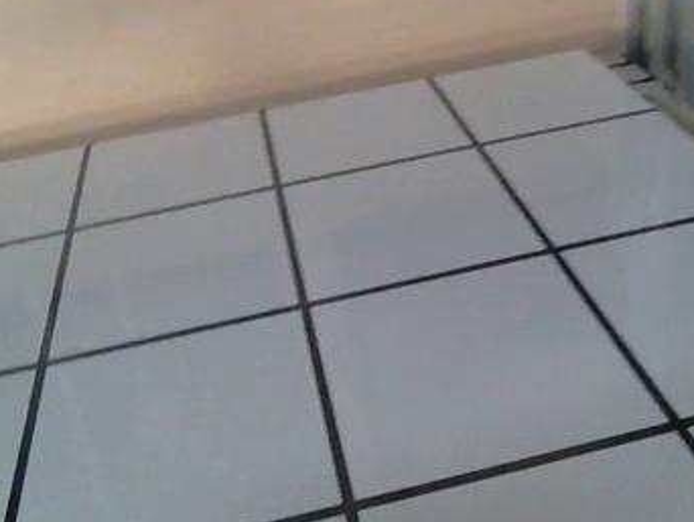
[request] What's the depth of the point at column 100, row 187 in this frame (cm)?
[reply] 41.7
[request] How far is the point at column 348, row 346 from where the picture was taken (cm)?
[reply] 28.4
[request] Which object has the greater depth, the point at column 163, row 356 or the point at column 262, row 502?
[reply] point at column 163, row 356
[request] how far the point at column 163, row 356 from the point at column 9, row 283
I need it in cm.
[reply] 10.3
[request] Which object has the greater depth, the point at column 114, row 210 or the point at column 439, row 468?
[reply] point at column 114, row 210
